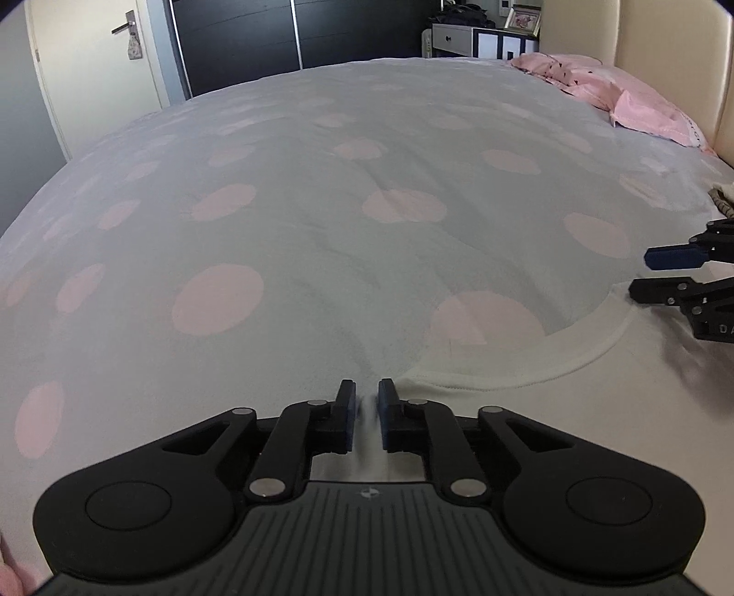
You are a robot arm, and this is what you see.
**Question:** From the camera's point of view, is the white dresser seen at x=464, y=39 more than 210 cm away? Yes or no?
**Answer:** No.

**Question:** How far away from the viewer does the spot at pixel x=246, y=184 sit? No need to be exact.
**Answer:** Somewhere near 35 cm.

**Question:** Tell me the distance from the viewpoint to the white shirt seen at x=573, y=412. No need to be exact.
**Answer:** I'd estimate 16 cm.

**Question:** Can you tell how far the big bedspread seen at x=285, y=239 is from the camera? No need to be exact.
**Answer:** Somewhere near 27 cm.

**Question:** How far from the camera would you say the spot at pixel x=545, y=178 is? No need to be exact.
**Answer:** 33 cm, roughly.

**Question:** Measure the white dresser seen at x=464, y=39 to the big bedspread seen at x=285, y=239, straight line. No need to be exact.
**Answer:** ~153 cm

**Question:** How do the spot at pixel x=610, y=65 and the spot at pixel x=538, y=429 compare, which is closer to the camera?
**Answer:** It looks like the spot at pixel x=538, y=429 is nearer.

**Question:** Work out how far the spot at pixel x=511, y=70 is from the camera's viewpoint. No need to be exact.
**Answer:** It's 86 cm away.

